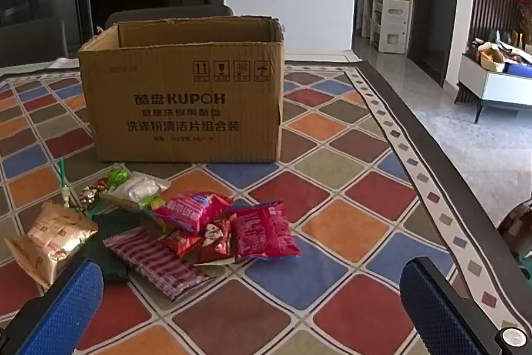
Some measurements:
**If the striped maroon packet seen at [173, 275] were pushed toward the left edge of the photo, would it get horizontally farther from the small red sachet seen at [261, 229]?**
yes

**False or true: from the camera, it is false that the small red sachet seen at [261, 229] is right of the striped maroon packet seen at [173, 275]?**
false

